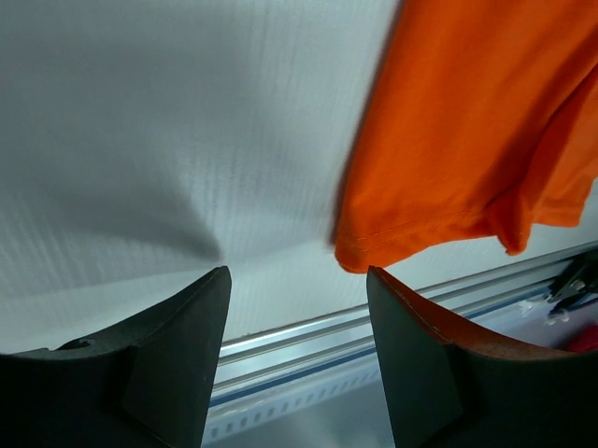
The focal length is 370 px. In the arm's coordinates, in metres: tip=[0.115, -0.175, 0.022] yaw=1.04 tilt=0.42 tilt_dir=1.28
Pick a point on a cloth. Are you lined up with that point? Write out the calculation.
Cloth: pixel (476, 145)
Spot straight below the gripper: (282, 244)
Gap right in the picture ≈ 0.092 m
Gap up in the picture ≈ 0.029 m
Picture right, in the arm's axes = (cos(yaw), sin(yaw)) = (cos(1.04), sin(1.04)) = (0.506, 0.862)
Picture up, in the arm's axes = (-sin(yaw), cos(yaw)) = (-0.862, 0.506)
Move = gap right * picture right + gap up * picture up = 0.092 * (0.506, 0.862) + 0.029 * (-0.862, 0.506) = (0.022, 0.094) m
Goal = tip + move = (0.115, -0.175) + (0.022, 0.094) = (0.137, -0.081) m
Distance to move = sqrt(0.022^2 + 0.094^2) = 0.097 m
Lined up (within 0.02 m)? 0.097 >= 0.02, so no
